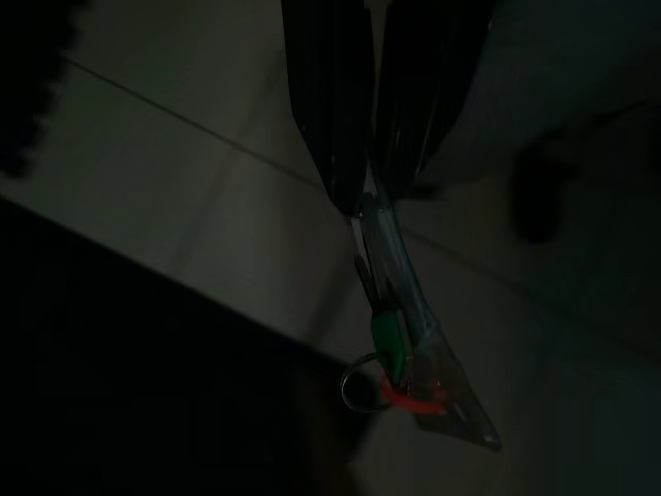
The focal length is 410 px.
Operator: How far off is the keys seen at (408,362) from whoever took this picture, in inches? A rough figure will do. Tell me briefly.
Robot: Somewhere near 4 inches.
Operator: I'd like to know the distance between the spot at pixel (178,256) and the spot at pixel (380,335). (Unit: inches) A rough figure will do. Tell me briefly.
Robot: Roughly 23 inches in a straight line.
Operator: How far is it from the spot at pixel (237,165) over to the spot at pixel (382,215), in inches? A rough figure will do. Tell me briefly.
Robot: roughly 23 inches
Operator: Need the closer of the spot at pixel (382,215) and the spot at pixel (206,189) to the camera. Tell me briefly.
Robot: The closer one is the spot at pixel (382,215).
Operator: camera to the spot at pixel (389,218) distance pls
(Unit: inches) A rough figure will do. Tell me briefly.
Robot: Somewhere near 4 inches.
